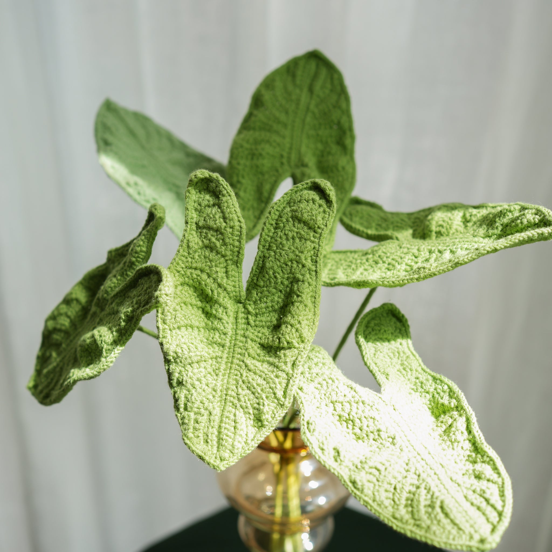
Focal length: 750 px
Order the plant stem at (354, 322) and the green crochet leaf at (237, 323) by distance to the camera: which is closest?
the green crochet leaf
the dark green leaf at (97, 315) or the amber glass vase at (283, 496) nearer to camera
the dark green leaf
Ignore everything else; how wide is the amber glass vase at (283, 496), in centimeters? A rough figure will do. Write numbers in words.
ten centimetres
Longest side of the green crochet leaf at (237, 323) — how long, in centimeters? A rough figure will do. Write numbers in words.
seventeen centimetres
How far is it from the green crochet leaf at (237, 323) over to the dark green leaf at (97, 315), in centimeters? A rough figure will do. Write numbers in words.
eleven centimetres
